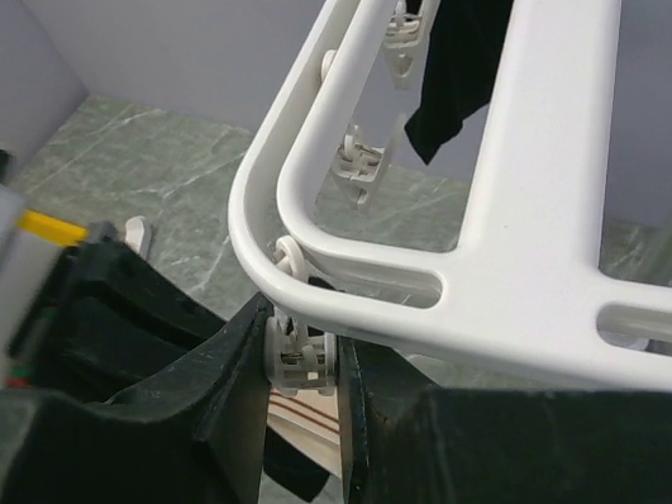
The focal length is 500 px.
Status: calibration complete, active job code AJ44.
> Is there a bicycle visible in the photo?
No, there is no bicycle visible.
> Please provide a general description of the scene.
A white plastic frame with hanging clips occupies the upper part of the view, and black gripper fingers surround one of the clips near the bottom. A piece of dark fabric hangs behind the frame. The background shows a grey-green floor with pale veining and a plain wall.
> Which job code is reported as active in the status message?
AJ44
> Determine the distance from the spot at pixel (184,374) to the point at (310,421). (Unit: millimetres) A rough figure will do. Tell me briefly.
I'd say 122 millimeters.
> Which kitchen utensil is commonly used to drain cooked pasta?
A colander
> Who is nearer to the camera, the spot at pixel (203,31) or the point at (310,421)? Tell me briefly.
The point at (310,421), it seems.
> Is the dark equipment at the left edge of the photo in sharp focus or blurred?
The equipment at the left edge appears blurred.
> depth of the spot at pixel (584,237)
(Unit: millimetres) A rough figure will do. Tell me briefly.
Close to 102 millimeters.
